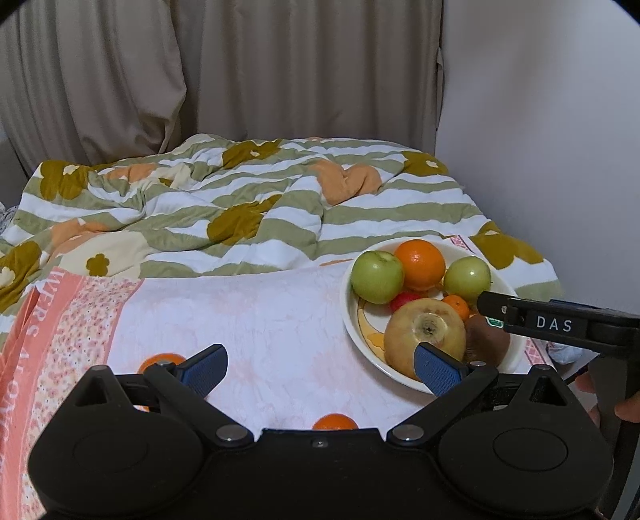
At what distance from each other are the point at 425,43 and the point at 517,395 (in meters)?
1.417

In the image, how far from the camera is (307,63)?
1004mm

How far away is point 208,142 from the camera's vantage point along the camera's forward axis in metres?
1.049

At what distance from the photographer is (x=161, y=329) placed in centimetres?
28.4

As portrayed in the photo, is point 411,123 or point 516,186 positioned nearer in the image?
point 516,186

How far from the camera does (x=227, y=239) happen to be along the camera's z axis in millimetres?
678

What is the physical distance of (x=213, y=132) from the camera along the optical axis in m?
1.174

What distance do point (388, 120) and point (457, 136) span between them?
1.258 feet

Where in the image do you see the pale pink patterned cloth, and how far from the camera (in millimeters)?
(256, 315), 301 millimeters

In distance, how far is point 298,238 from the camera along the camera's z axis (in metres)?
0.638

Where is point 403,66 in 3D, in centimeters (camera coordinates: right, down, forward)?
(37.3, -95.1, 104.7)

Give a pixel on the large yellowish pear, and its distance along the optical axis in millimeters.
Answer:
(426, 334), 216 millimeters

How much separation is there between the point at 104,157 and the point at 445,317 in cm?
145.4

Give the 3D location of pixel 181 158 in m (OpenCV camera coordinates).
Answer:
(-0.524, -0.457, 0.977)

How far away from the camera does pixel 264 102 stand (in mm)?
1135

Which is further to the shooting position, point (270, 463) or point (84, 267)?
point (84, 267)

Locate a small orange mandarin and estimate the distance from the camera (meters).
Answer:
(335,422), 0.199 meters

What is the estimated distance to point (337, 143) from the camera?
1.112m

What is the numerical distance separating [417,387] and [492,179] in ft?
3.181

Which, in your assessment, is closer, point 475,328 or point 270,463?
point 270,463
